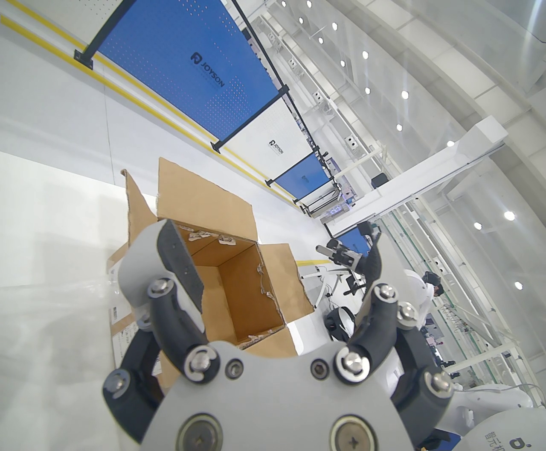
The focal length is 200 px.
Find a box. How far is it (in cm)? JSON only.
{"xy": [253, 293], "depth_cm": 54.5}
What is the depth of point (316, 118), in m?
6.416
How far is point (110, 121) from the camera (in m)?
1.368
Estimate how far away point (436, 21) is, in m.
4.840
